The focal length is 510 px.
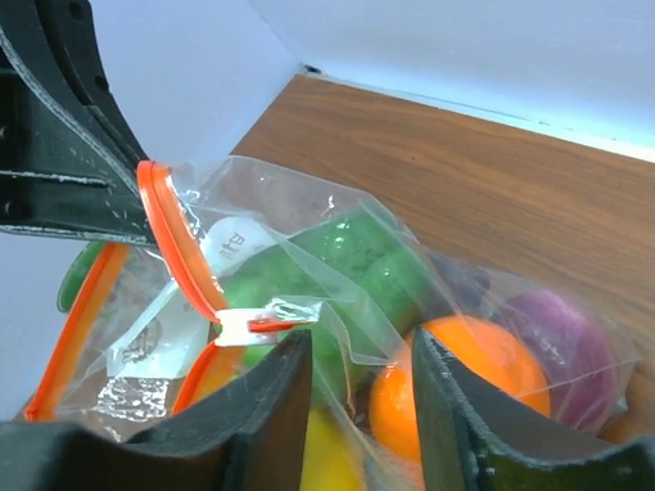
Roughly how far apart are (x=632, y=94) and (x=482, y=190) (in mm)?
124

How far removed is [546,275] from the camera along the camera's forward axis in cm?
32.8

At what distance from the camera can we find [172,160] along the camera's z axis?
757mm

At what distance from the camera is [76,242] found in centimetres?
73.0

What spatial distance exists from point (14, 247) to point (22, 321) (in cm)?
11.3

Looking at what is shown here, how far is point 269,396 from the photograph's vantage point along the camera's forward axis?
9.3 centimetres

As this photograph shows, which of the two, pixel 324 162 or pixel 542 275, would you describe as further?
pixel 324 162

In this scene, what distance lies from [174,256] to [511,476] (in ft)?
0.492

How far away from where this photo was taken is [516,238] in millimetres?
359

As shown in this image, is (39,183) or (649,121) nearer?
(39,183)

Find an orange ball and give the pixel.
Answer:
(498, 357)

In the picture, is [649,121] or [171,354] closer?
[171,354]

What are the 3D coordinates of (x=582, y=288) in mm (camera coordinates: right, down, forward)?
(161, 27, 307)

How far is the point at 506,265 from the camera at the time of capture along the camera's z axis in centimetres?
35.2

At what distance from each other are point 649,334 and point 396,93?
384mm

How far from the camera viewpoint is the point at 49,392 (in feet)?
0.797

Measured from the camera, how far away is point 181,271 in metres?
0.176

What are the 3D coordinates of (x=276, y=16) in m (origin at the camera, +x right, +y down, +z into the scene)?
(-0.066, -0.305, 0.697)
